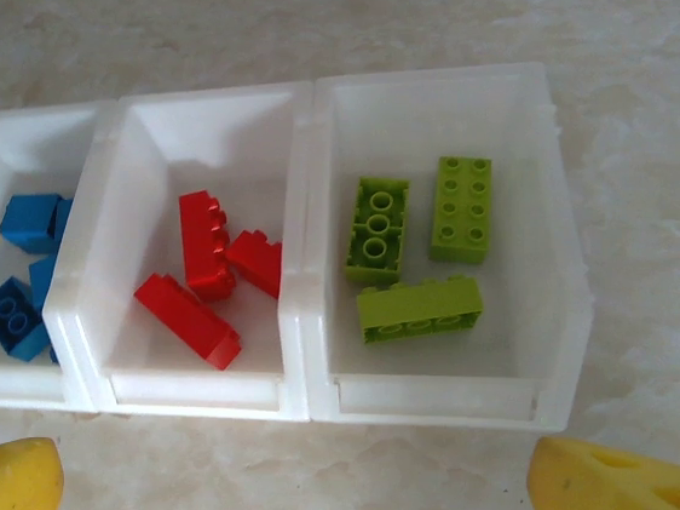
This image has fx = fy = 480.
[request] Which way should someone move the lime green lego at (464, 192) so it appears centred left-to-right in the photo, with the camera unchanged?
a. right
b. left
[reply] b
[request] Is the lime green lego at (464, 192) too wide to fit between the fingers when they open to 0.07 m?
a. Yes
b. No
[reply] b
[request] Given the location of the lime green lego at (464, 192), what camera-frame translation (left/right, up/down, forward/back) would bring the lime green brick at (374, 256) to it?
a. right by 0.056 m, then up by 0.039 m, then forward by 0.010 m
b. left by 0.056 m, then up by 0.039 m, then forward by 0.010 m
c. right by 0.056 m, then down by 0.039 m, then forward by 0.010 m
d. left by 0.056 m, then down by 0.039 m, then forward by 0.010 m
[reply] a
